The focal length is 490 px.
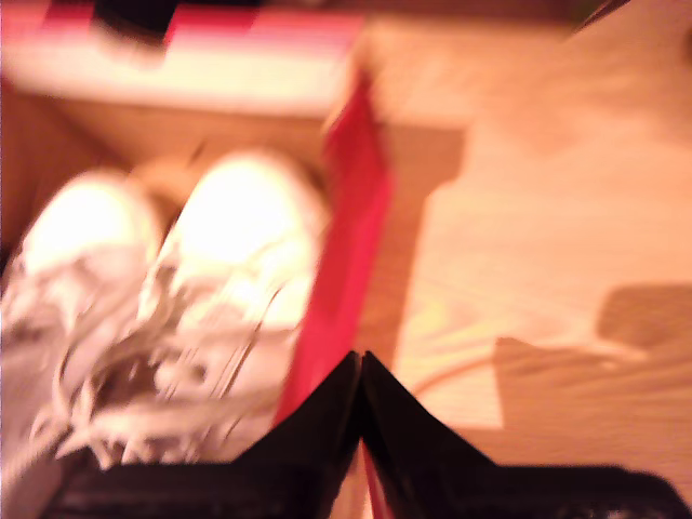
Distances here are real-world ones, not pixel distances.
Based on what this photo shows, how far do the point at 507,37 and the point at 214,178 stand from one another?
8.09 inches

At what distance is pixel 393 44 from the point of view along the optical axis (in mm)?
333

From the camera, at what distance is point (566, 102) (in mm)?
288

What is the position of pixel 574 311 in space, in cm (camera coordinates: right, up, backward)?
(10.8, -2.6, -24.2)

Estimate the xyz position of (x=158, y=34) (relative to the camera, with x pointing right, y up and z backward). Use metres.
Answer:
(-0.084, 0.098, -0.214)

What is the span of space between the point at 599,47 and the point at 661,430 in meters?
0.220

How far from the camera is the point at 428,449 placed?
0.082 metres

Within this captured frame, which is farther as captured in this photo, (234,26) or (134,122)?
(134,122)

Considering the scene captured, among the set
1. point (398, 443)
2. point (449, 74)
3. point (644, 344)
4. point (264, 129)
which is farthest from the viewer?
point (449, 74)

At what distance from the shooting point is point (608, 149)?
0.889 feet

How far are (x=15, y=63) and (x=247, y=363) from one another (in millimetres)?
200

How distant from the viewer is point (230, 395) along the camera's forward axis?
0.189m

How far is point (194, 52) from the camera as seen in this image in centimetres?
21.2

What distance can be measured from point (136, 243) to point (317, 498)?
0.221m

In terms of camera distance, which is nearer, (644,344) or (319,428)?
(319,428)

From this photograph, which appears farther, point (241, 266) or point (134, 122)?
point (134, 122)

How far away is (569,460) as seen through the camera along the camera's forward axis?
0.716ft

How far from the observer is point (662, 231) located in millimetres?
248

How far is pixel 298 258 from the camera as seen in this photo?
235mm

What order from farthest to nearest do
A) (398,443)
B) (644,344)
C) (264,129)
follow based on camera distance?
(264,129)
(644,344)
(398,443)

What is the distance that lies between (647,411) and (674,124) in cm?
15.6

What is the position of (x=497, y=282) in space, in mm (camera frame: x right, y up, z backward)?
(75, -12, -255)

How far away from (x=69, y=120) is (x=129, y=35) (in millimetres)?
110
